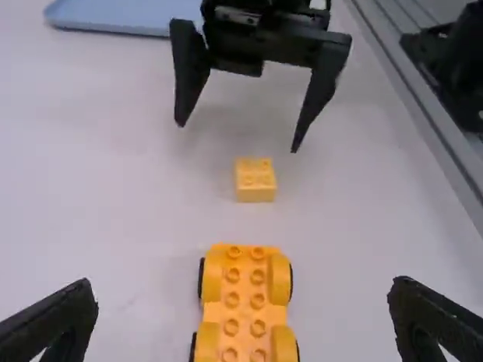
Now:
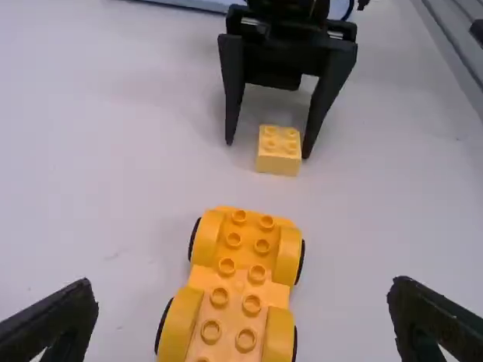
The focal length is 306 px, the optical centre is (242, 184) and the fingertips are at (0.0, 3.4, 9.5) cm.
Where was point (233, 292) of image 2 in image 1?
[241, 320]
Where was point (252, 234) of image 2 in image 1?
[248, 266]
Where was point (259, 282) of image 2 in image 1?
[260, 308]
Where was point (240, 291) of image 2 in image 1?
[247, 318]
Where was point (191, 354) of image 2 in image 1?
out of view
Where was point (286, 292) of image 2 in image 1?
[283, 311]
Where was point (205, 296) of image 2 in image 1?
[220, 328]
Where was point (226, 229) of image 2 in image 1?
[226, 265]
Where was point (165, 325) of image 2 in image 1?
[196, 357]
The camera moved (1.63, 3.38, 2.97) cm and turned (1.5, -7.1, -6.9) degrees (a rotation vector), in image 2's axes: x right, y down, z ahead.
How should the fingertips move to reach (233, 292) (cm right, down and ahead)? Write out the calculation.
In image 1: (241, 320)
Lens distortion: small
Corrected for the turn = (241, 320) rotated by (-1.5, 7.1, 6.9) degrees = (262, 331)
Parallax in y = 331 - 292 = 39 px
Pixels from centre = 331 - 184 = 147 px
Depth = (focal length · move down - pixels from centre · move ahead) / parallax = (306 · 3.38 - 147 · 2.97) / 39 = (1034.28 - 436.59) / 39 = 597.69 / 39 = 15.3 cm
Right of the camera = (x - centre x) · depth / focal length = (233 - 242) · 15.3 / 306 = -0.5 cm
Down from the camera = (y - centre y) · depth / focal length = (292 - 184) · 15.3 / 306 = 5.4 cm
Offset = (right, down, depth) - fingertips = (-0.5, 5.4, 15.3) - (0.0, 3.4, 9.5) = (-0.5, 2.0, 5.8) cm
Between the fingers? no
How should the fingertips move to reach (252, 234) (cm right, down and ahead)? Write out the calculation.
In image 1: (248, 266)
Lens distortion: small
Corrected for the turn = (248, 266) rotated by (-1.5, 7.1, 6.9) degrees = (276, 278)
Parallax in y = 278 - 234 = 44 px
Pixels from centre = 278 - 184 = 94 px
Depth = (focal length · move down - pixels from centre · move ahead) / parallax = (306 · 3.38 - 94 · 2.97) / 44 = (1034.28 - 279.18) / 44 = 755.1 / 44 = 17.2 cm
Right of the camera = (x - centre x) · depth / focal length = (252 - 242) · 17.2 / 306 = 0.6 cm
Down from the camera = (y - centre y) · depth / focal length = (234 - 184) · 17.2 / 306 = 2.8 cm
Offset = (right, down, depth) - fingertips = (0.6, 2.8, 17.2) - (0.0, 3.4, 9.5) = (0.6, -0.6, 7.7) cm
Between the fingers? no
